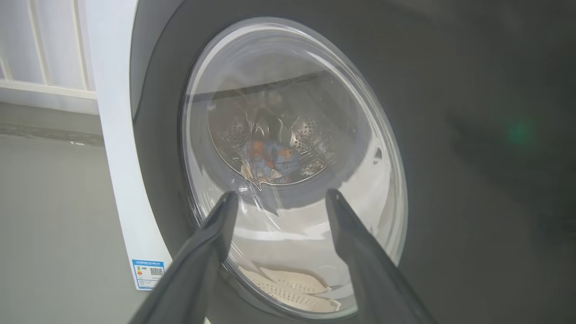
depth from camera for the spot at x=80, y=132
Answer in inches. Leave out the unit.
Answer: 37.4
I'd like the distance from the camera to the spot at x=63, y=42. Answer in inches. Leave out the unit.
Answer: 31.4
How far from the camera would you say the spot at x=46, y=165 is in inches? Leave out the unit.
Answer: 33.4
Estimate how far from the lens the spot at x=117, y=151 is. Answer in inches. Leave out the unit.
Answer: 13.6
